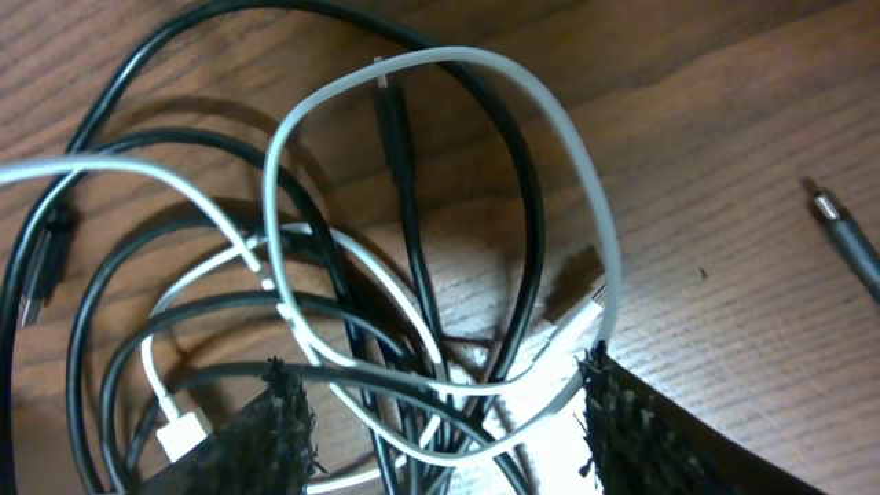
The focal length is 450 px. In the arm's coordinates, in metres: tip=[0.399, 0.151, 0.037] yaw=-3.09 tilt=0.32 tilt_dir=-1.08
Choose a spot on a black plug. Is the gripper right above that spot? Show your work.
Black plug: at (57, 235)
Going straight down, the gripper lands at: (456, 337)
Offset right in the picture ≈ -0.131 m
Offset up in the picture ≈ 0.030 m
Picture right, in the arm's axes = (cos(yaw), sin(yaw)) = (cos(-3.09), sin(-3.09)) = (-0.999, -0.052)
Picture up, in the arm's axes = (-sin(yaw), cos(yaw)) = (0.052, -0.999)
Move = offset right × picture right + offset up × picture up = -0.131 × (-0.999, -0.052) + 0.030 × (0.052, -0.999) = (0.132, -0.023) m
New position = tip + move = (0.399, 0.151) + (0.132, -0.023) = (0.531, 0.128) m
Distance to move = √(0.132² + (-0.023)²) = 0.134 m
Lined up (within 0.02 m)? 0.134 ≥ 0.02, so no
